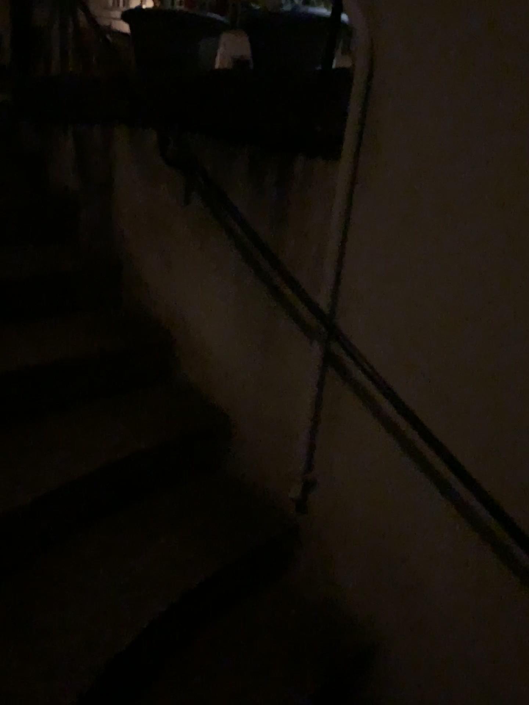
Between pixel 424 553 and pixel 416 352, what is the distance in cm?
48

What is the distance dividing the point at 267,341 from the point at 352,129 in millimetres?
621

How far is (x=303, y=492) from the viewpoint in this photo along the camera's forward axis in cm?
167

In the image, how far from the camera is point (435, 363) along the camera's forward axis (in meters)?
1.29

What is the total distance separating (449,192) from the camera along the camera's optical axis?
1203 millimetres

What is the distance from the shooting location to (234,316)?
1.77 meters

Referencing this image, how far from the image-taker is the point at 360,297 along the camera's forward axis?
141cm

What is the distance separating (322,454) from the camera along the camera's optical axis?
1591 mm

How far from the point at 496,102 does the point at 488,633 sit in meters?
1.11

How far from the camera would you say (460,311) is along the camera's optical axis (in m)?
1.23

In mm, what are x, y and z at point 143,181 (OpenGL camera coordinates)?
(-406, 551, -2004)

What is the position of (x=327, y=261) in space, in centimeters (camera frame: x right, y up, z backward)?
(16, 20, -146)

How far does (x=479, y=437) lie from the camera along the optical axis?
4.09 feet

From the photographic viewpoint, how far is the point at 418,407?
135cm

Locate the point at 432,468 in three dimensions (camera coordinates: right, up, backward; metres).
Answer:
(0.38, -0.28, -1.33)

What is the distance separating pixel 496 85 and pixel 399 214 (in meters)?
0.31

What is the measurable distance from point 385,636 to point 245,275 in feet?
3.39
